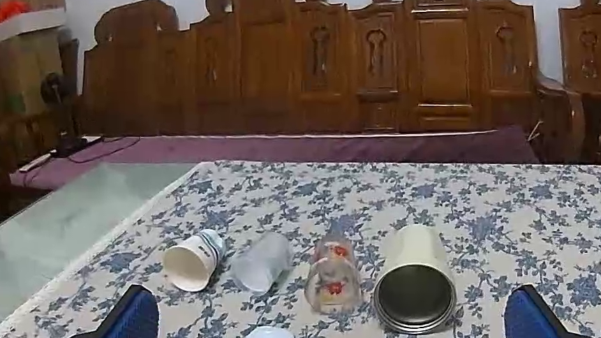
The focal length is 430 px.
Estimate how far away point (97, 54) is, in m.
1.93
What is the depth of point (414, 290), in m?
0.48
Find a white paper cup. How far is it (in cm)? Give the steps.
Location: (188, 262)
Endpoints: (184, 240), (208, 283)
Size in the image = √((208 − 184)² + (283 − 240)²) = 49 px
True size ≈ 6.6 cm
Distance = focal length × true size / size in the image = 430 × 6.6 / 49 = 57.9 cm
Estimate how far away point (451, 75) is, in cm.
149.8
